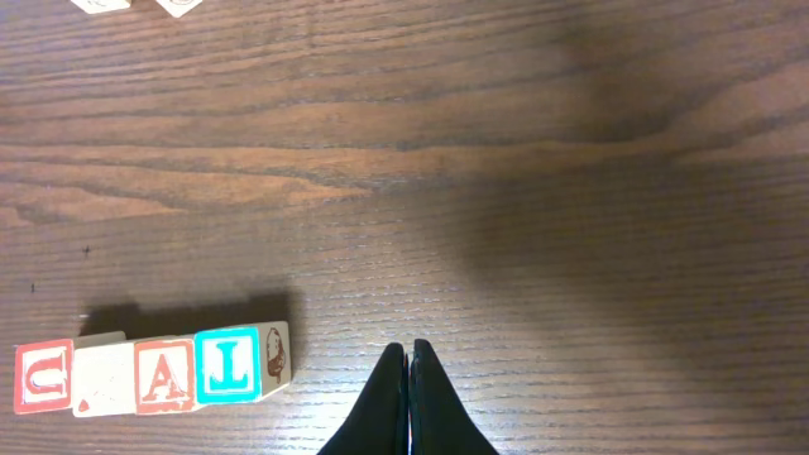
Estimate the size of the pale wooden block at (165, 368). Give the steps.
Real size ≈ 3.0 cm
Opposite edges: (163, 339), (170, 412)
Apparent size = sqrt((170 - 163)^2 + (412 - 339)^2) = 73 px
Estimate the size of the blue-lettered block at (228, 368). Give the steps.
Real size ≈ 3.0 cm
Opposite edges: (226, 329), (230, 402)
Apparent size = sqrt((230 - 226)^2 + (402 - 329)^2) = 73 px
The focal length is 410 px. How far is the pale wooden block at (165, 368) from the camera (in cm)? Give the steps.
Depth = focal length * real size / apparent size = 410 * 3.0 / 73 = 16.8 cm
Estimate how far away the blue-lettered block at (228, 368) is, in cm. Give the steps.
Depth = focal length * real size / apparent size = 410 * 3.0 / 73 = 16.8 cm
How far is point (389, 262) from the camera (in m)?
0.196
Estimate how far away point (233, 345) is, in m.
0.170
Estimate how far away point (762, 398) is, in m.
0.163
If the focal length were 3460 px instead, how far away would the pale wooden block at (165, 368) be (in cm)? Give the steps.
Depth = focal length * real size / apparent size = 3460 * 3.0 / 73 = 142.2 cm
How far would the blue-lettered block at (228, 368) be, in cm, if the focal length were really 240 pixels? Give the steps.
Depth = focal length * real size / apparent size = 240 * 3.0 / 73 = 9.9 cm
